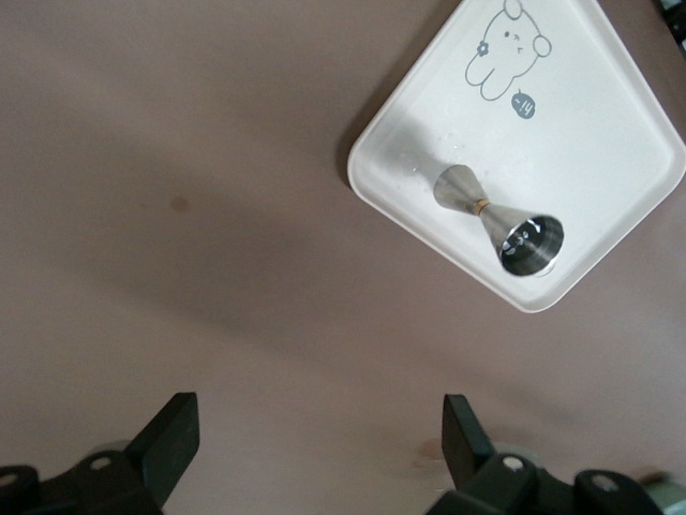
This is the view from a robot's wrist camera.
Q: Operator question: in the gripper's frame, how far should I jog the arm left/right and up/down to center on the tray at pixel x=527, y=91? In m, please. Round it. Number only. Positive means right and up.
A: (+0.16, +0.19)
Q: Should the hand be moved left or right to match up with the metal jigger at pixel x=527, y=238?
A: right
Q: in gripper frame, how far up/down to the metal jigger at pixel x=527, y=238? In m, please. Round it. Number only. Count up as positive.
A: +0.07
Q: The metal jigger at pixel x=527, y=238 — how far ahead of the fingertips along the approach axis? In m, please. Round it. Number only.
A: 0.12
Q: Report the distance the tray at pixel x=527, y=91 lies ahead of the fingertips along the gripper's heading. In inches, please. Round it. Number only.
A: 8
